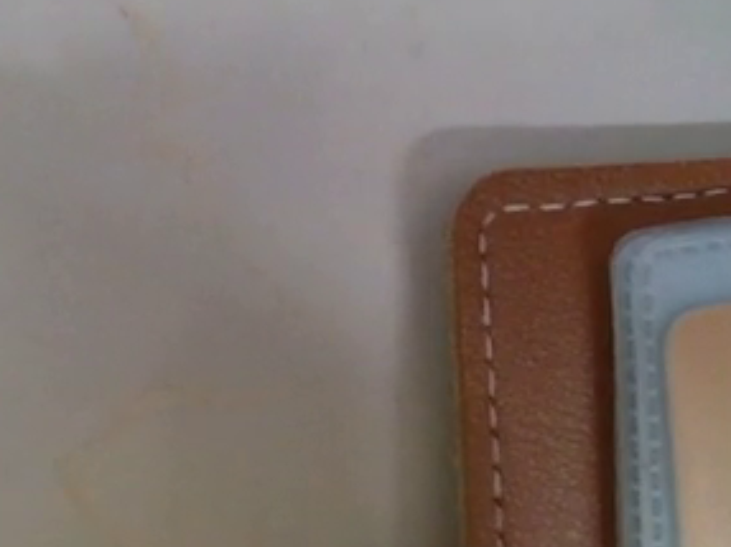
Prompt: Please report the distance between the lens and point (44, 367). Report lengths in cm.
Response: 7.4

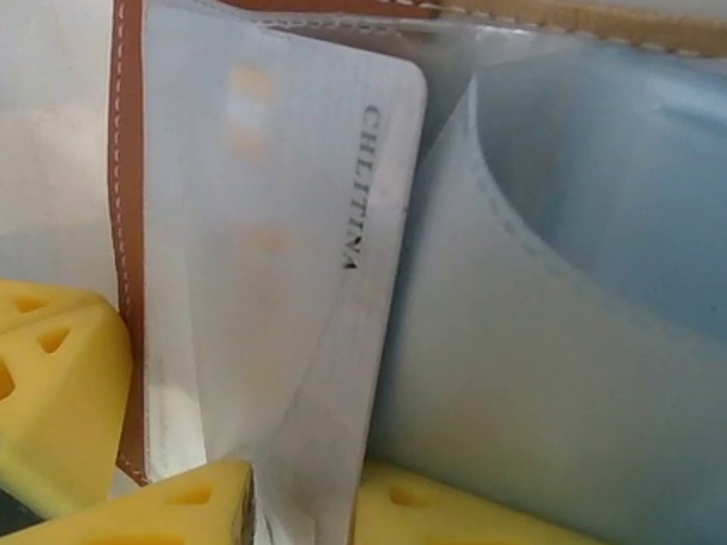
Prompt: Please report the distance between the lens and point (120, 108). Report lengths in cm.
Response: 10.6

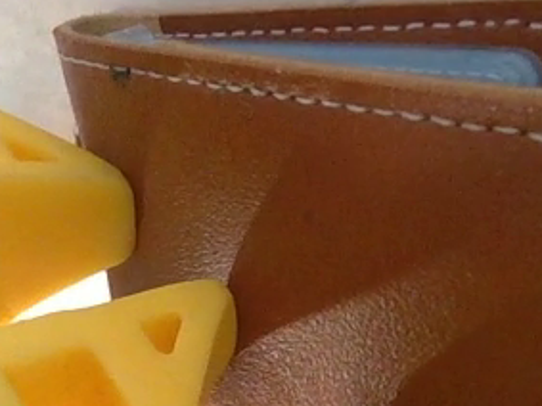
Prompt: Please report the distance between the lens and point (39, 334). Report lengths in cm.
Response: 7.5

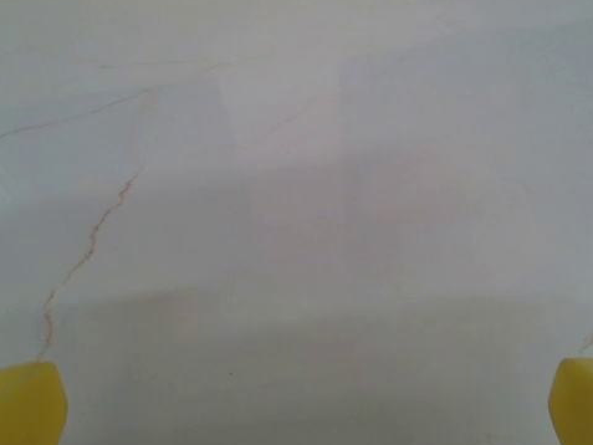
Prompt: Please report the distance between the lens and point (413, 399). Report lengths in cm.
Response: 15.2

